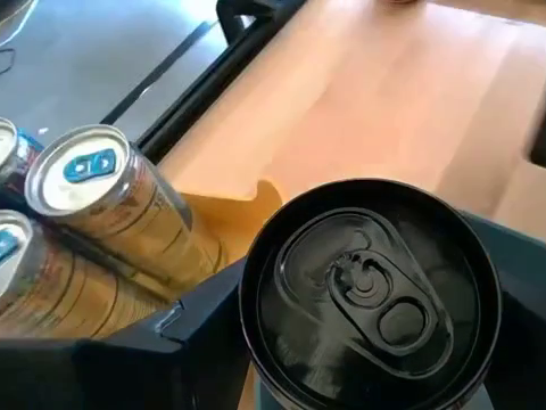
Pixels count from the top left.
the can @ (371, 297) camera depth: 80 mm
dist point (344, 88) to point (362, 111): 38 mm
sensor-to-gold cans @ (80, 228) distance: 181 mm
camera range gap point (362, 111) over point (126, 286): 120 mm
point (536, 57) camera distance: 331 mm
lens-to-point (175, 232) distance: 222 mm
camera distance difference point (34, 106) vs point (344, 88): 1600 mm
